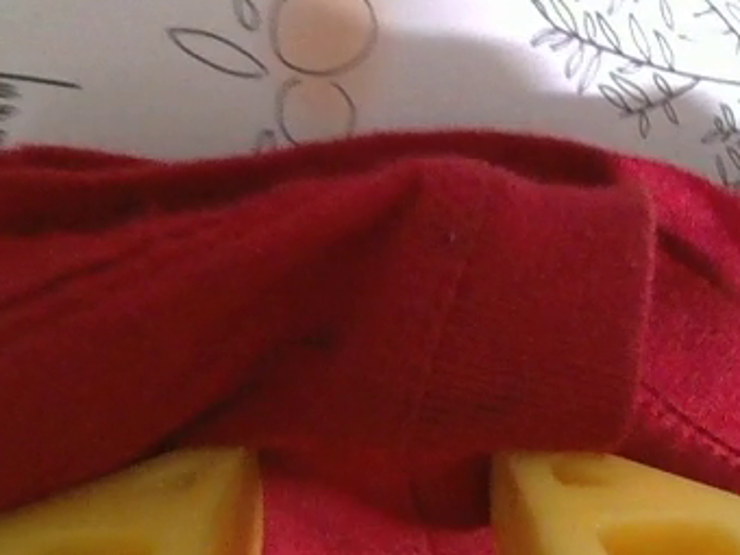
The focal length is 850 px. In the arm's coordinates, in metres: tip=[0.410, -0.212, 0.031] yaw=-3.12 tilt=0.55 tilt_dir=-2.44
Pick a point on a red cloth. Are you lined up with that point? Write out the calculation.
Red cloth: pixel (388, 310)
Spot straight below the gripper: (376, 470)
Gap right in the image ≈ -0.002 m
Gap up in the image ≈ 0.020 m
Image right, in the arm's axes = (cos(yaw), sin(yaw)) = (cos(-3.12), sin(-3.12)) = (-1.000, -0.022)
Image up, in the arm's axes = (-sin(yaw), cos(yaw)) = (0.022, -1.000)
Move = gap right * image right + gap up * image up = -0.002 * (-1.000, -0.022) + 0.020 * (0.022, -1.000) = (0.002, -0.020) m
Goal = tip + move = (0.410, -0.212) + (0.002, -0.020) = (0.412, -0.232) m
Distance to move = sqrt(0.002^2 + (-0.020)^2) = 0.02010 m
Lined up (within 0.02 m)? 0.02010 >= 0.02, so no
